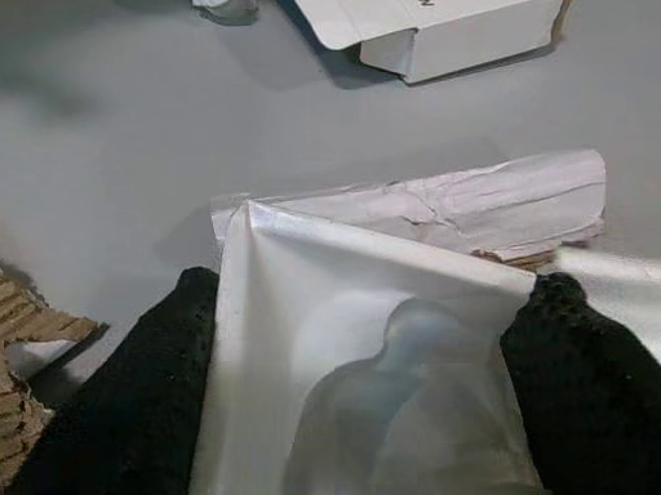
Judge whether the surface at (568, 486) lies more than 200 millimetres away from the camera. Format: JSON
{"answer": false}

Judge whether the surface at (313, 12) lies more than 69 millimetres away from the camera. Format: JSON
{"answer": true}

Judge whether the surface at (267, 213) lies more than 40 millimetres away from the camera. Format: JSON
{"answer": true}

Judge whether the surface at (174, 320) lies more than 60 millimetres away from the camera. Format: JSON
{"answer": true}

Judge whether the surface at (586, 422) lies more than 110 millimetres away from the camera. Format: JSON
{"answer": false}

